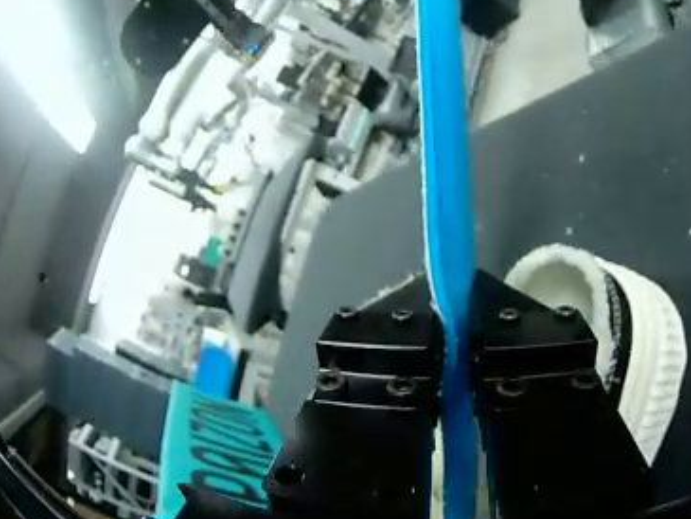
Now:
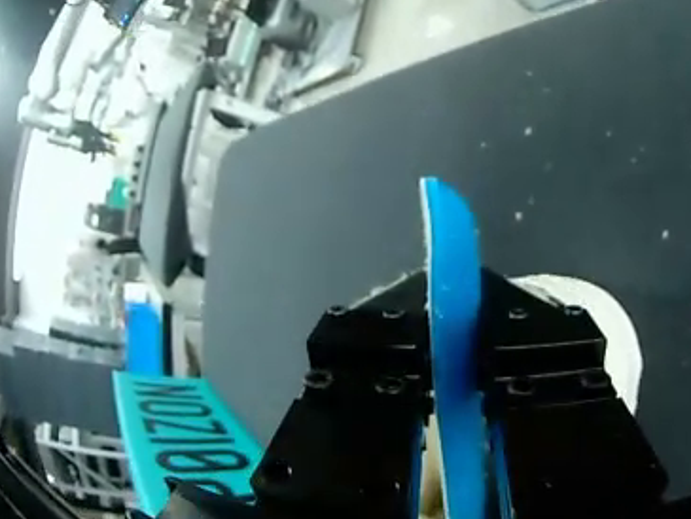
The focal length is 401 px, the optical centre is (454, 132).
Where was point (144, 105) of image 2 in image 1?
[250, 174]
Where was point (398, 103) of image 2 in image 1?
[480, 151]
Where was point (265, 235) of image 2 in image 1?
[351, 276]
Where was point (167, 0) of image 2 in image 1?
[280, 78]
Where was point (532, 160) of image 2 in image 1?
[585, 183]
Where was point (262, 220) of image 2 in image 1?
[350, 263]
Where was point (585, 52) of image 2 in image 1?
[631, 88]
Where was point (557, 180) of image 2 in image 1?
[604, 197]
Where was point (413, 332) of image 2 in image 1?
on the gripper
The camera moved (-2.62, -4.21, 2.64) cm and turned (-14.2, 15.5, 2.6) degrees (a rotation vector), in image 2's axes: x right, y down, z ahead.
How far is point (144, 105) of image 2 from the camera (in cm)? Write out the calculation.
Match in image 1: (250, 174)
Lens distortion: too large to triangulate
Depth ≈ 313.4 cm
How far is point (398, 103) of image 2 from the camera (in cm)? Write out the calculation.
Match in image 1: (480, 151)
Lens distortion: small
Without the rotation = (480, 151) rotated by (14.2, -15.5, -2.6) degrees = (368, 51)
Parallax in y = 51 - 103 = -52 px
Pixels from centre = 51 - 132 = -81 px
Depth = (focal length × move down - pixels from centre × move ahead) / parallax = (401 × (-4.21) - (-81) × 2.64) / (-52) = (-1688.21 - (-213.84)) / (-52) = -1474.37 / (-52) = 28.4 cm
